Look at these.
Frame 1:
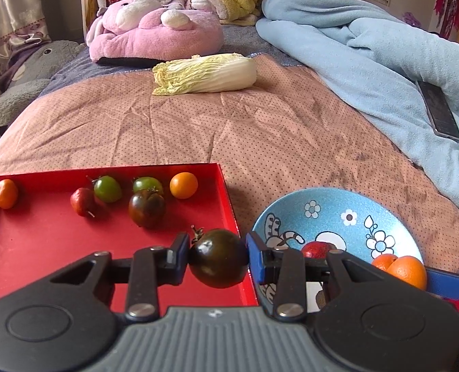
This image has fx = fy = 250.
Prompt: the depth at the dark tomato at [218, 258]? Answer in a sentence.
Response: Relative to the camera, the dark tomato at [218, 258] sits at a depth of 13.3 centimeters.

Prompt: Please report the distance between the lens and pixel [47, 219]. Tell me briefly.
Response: The distance from the camera to pixel [47, 219] is 24.1 centimeters.

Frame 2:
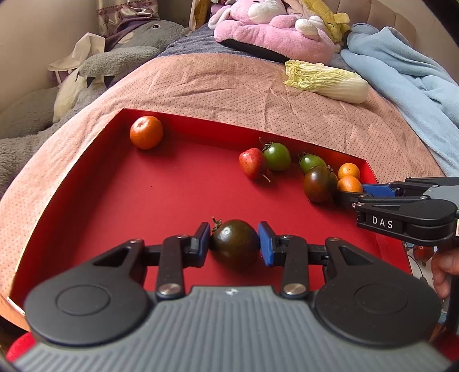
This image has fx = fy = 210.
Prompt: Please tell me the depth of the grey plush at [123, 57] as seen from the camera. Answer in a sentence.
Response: Measured from the camera, the grey plush at [123, 57] is 61.7 centimeters away.

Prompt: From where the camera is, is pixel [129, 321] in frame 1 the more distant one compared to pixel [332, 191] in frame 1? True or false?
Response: False.

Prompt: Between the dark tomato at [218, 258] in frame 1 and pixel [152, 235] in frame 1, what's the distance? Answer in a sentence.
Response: The dark tomato at [218, 258] in frame 1 and pixel [152, 235] in frame 1 are 14.1 centimeters apart.

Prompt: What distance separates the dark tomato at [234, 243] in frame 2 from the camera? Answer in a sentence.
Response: In camera coordinates, the dark tomato at [234, 243] in frame 2 has a depth of 13.1 centimeters.

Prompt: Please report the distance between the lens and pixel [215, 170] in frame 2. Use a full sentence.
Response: The distance between the camera and pixel [215, 170] in frame 2 comes out to 22.6 centimeters.

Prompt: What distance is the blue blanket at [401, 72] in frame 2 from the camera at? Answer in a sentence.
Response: The depth of the blue blanket at [401, 72] in frame 2 is 56.3 centimeters.

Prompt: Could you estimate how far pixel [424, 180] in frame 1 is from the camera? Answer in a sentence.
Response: Measured from the camera, pixel [424, 180] in frame 1 is 34.3 centimeters away.

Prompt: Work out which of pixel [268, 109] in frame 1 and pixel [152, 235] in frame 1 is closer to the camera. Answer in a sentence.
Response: Between pixel [152, 235] in frame 1 and pixel [268, 109] in frame 1, the nearer to the camera turns out to be pixel [152, 235] in frame 1.

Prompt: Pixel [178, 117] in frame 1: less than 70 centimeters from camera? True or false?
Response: True.

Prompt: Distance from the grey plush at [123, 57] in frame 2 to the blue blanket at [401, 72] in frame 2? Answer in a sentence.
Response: A straight line from the blue blanket at [401, 72] in frame 2 to the grey plush at [123, 57] in frame 2 would be 107.0 centimeters long.

